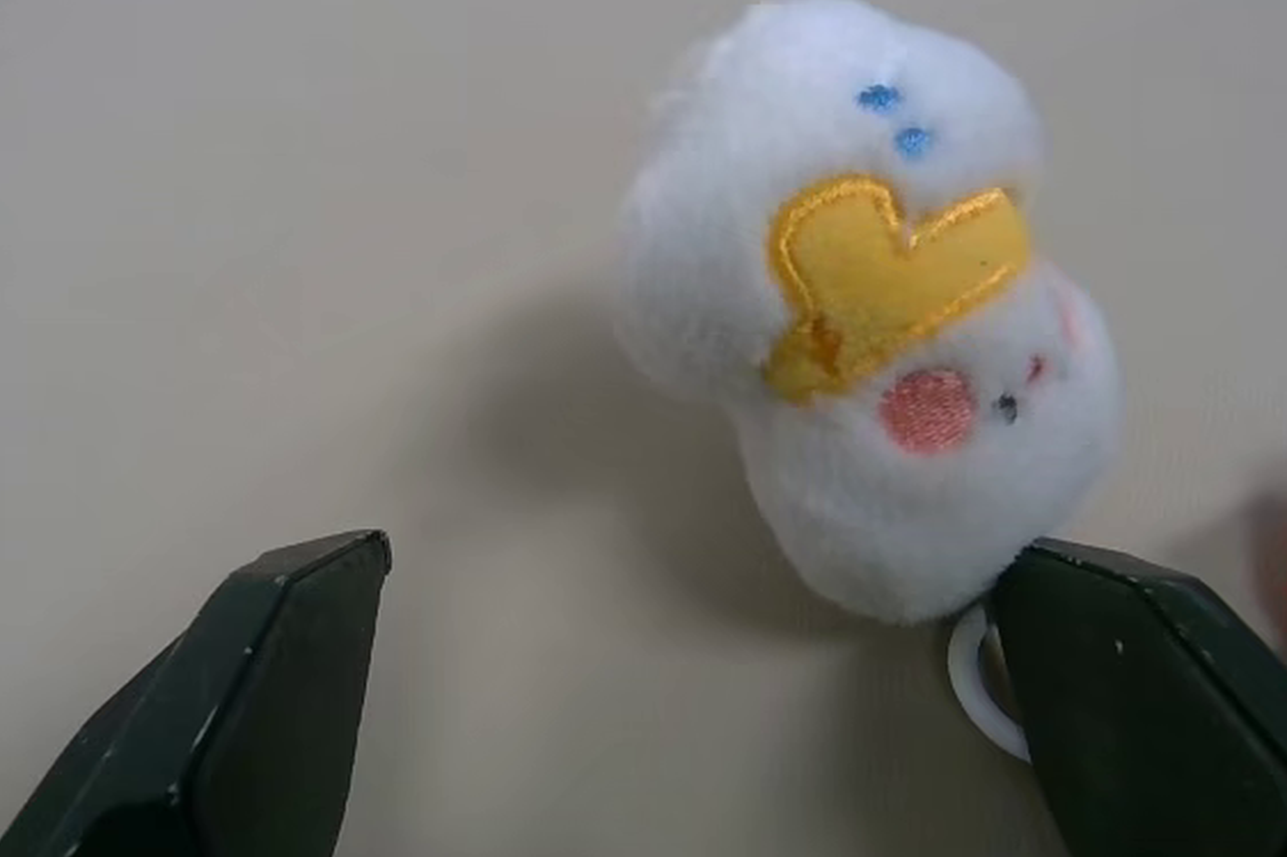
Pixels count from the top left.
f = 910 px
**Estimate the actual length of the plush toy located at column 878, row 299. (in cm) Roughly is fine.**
Roughly 6 cm

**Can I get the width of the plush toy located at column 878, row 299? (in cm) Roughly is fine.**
Roughly 4 cm

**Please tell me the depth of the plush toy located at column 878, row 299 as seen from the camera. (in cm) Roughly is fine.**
Roughly 8 cm

